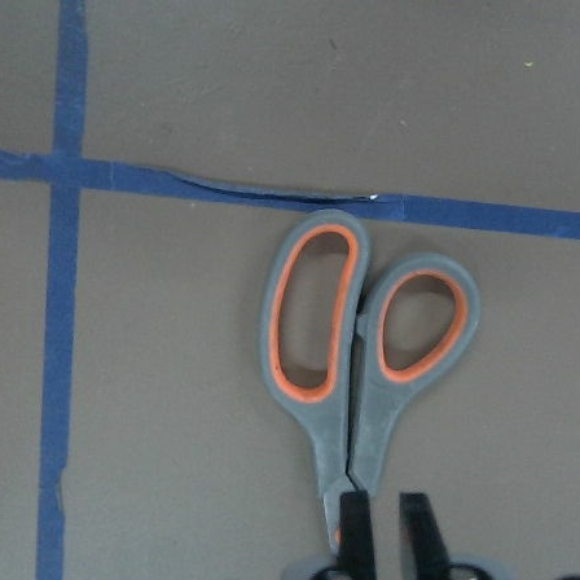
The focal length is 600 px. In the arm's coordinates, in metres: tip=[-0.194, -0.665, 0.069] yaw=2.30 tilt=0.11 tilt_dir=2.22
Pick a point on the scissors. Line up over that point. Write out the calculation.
Scissors: at (350, 465)
Going straight down, the gripper lands at: (353, 445)
Gap right in the image ≈ -0.002 m
Gap up in the image ≈ -0.008 m
Image right, in the arm's axes = (cos(yaw), sin(yaw)) = (cos(2.30), sin(2.30)) = (-0.666, 0.746)
Image up, in the arm's axes = (-sin(yaw), cos(yaw)) = (-0.746, -0.666)
Move = gap right · image right + gap up · image up = -0.002 · (-0.666, 0.746) + (-0.008) · (-0.746, -0.666) = (0.007, 0.004) m
New position = tip + move = (-0.194, -0.665) + (0.007, 0.004) = (-0.187, -0.661) m
Length of the move = √(0.007² + 0.004²) = 0.008 m
Lined up to begin with (within 0.02 m)? 0.008 < 0.02, so yes
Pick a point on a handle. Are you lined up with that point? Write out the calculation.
Handle: at (386, 387)
Going straight down, the gripper lands at: (353, 445)
Gap right in the image ≈ 0.013 m
Gap up in the image ≈ 0.022 m
Image right, in the arm's axes = (cos(yaw), sin(yaw)) = (cos(2.30), sin(2.30)) = (-0.666, 0.746)
Image up, in the arm's axes = (-sin(yaw), cos(yaw)) = (-0.746, -0.666)
Move = gap right · image right + gap up · image up = 0.013 · (-0.666, 0.746) + 0.022 · (-0.746, -0.666) = (-0.025, -0.005) m
New position = tip + move = (-0.194, -0.665) + (-0.025, -0.005) = (-0.219, -0.670) m
Length of the move = √((-0.025)² + (-0.005)²) = 0.025 m
Lined up (within 0.02 m)? 0.025 ≥ 0.02, so no
